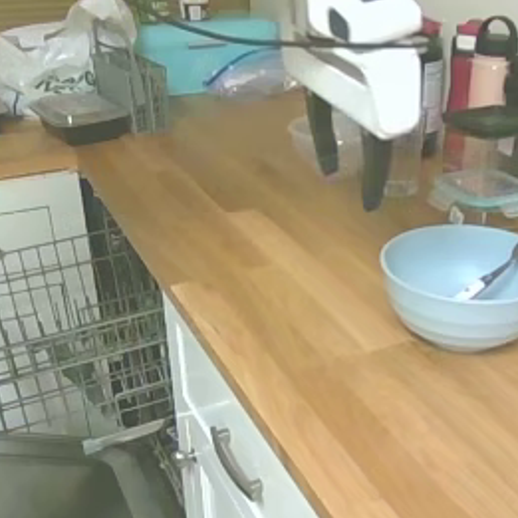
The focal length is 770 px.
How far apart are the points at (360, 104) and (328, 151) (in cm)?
13.3
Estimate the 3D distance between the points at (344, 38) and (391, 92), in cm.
5.9
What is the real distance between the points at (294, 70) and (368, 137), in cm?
13.5
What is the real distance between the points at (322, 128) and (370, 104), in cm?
13.3
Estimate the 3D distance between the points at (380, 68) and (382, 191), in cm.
15.1
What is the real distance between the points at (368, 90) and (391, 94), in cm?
2.8
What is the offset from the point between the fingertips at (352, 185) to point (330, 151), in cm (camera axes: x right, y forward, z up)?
-2.2, 1.5, 3.8
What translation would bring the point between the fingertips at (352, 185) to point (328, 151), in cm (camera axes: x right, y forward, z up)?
-2.4, 1.4, 3.8
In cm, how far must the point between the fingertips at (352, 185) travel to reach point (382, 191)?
5.1
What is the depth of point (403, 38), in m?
0.636
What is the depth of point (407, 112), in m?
0.658
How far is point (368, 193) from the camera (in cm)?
75.0
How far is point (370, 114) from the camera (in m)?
0.673
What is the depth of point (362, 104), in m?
0.680
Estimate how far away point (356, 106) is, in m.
0.691
